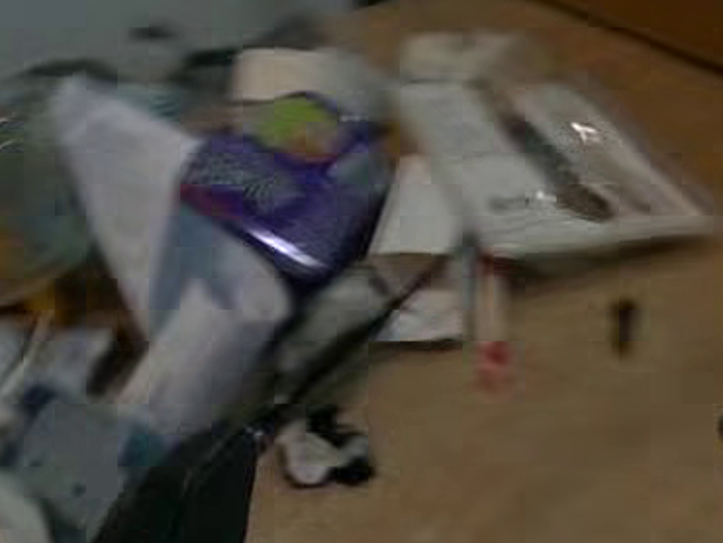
Query: Which has the lower depth value, the point at (359, 273) or the point at (610, 67)? Return JSON.
Result: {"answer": "point at (359, 273)"}
Query: Which has the lower depth value, the point at (306, 345) or the point at (602, 55)? Return JSON.
Result: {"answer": "point at (306, 345)"}
Query: For the log: distance between the point at (306, 345) and the point at (138, 255)? I need it in m. Return JSON.
Result: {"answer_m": 0.06}
